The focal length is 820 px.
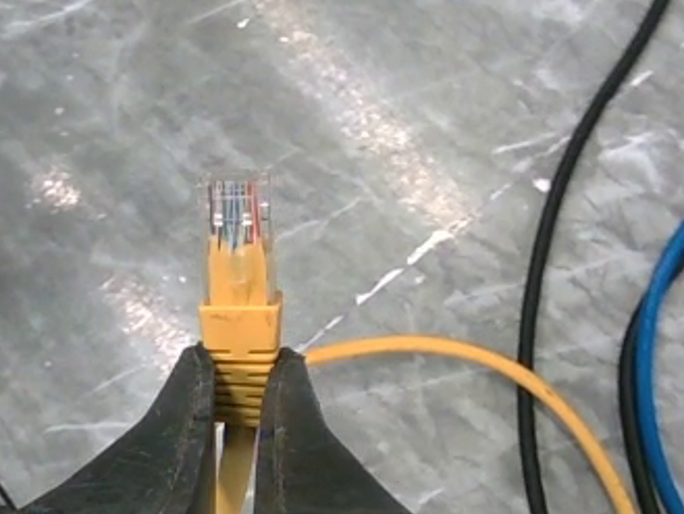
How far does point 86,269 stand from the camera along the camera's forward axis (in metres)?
0.345

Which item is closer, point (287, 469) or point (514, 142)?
point (287, 469)

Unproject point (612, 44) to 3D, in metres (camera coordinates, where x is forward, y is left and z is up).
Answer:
(0.334, -0.106, 0.084)

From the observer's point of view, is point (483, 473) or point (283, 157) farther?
point (283, 157)

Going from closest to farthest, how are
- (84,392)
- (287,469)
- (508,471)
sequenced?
1. (287,469)
2. (508,471)
3. (84,392)

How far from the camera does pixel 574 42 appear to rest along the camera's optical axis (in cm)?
33.6

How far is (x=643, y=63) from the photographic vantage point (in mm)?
332

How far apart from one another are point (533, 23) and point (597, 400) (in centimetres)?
15.1

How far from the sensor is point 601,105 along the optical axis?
0.328 metres

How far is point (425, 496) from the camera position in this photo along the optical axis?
32.0 cm

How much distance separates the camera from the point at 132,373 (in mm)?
337

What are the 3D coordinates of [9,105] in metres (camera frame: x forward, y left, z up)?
(0.358, 0.150, 0.068)

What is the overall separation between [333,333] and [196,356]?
0.651ft

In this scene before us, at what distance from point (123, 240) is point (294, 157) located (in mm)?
81

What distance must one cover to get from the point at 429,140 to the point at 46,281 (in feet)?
0.568

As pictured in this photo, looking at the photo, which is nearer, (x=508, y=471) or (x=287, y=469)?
(x=287, y=469)

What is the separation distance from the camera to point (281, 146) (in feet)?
1.123

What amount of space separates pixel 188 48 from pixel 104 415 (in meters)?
0.161

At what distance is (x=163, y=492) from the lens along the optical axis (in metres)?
0.082

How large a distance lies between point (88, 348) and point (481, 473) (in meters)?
0.168

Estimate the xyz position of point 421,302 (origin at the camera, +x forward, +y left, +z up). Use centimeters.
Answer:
(32.9, -3.1, -1.8)

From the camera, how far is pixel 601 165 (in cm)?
32.9

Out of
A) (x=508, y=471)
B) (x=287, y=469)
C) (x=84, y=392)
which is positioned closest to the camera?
(x=287, y=469)
